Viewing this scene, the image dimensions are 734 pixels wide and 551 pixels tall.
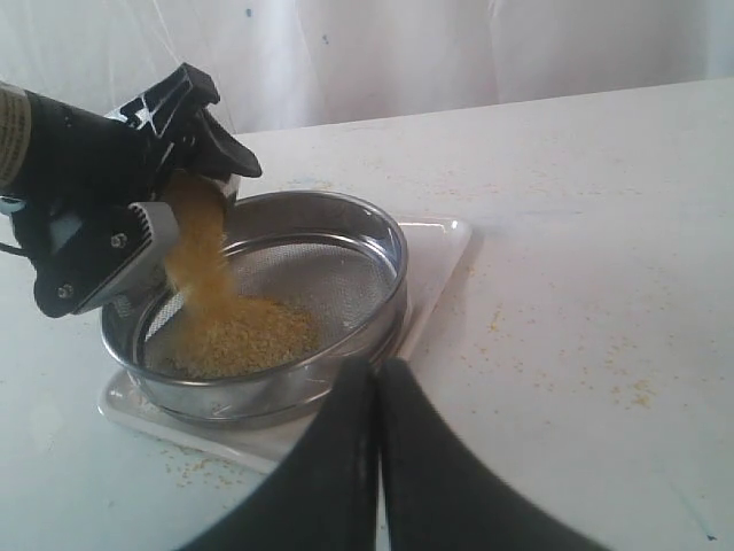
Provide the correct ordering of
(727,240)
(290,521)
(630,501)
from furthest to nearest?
(727,240) → (630,501) → (290,521)

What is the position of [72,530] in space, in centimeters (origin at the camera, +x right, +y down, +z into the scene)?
(-15.7, 14.9, 30.5)

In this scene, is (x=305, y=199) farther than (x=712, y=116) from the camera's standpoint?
No

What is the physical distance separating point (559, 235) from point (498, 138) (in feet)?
0.659

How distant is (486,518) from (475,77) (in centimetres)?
73.3

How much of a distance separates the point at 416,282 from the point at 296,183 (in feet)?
0.792

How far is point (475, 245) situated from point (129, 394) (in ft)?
0.906

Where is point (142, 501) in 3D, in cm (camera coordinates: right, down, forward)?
(-12.2, 13.6, 31.3)

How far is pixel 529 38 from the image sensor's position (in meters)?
0.702

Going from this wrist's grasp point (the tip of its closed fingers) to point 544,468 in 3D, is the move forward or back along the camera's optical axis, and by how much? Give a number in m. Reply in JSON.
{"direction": "forward", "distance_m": 0.163}

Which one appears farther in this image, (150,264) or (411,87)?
(411,87)

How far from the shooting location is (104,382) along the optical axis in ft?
1.311

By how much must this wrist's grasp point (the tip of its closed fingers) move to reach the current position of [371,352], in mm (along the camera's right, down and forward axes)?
(2, 28, 224)

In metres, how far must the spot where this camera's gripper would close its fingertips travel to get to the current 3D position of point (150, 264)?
0.198

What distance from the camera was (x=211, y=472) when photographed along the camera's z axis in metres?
0.319

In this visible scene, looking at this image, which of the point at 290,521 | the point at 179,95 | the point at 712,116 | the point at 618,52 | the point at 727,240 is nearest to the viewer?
the point at 290,521

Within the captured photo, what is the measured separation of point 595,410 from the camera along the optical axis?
0.306 metres

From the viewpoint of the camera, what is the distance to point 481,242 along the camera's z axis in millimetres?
456

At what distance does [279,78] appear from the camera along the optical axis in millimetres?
800

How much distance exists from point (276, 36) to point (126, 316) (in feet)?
1.653

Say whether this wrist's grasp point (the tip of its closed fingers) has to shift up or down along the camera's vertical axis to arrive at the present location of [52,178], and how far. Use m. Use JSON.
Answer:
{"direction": "up", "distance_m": 0.068}

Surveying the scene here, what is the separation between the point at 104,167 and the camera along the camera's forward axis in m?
0.286

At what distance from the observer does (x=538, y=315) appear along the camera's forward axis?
0.374m

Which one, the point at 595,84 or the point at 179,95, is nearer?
the point at 179,95

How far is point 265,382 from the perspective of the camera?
30.2 cm

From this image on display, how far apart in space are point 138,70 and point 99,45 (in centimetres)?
6.4

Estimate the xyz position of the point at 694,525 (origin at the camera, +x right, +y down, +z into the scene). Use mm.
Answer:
(143, 119, 248)
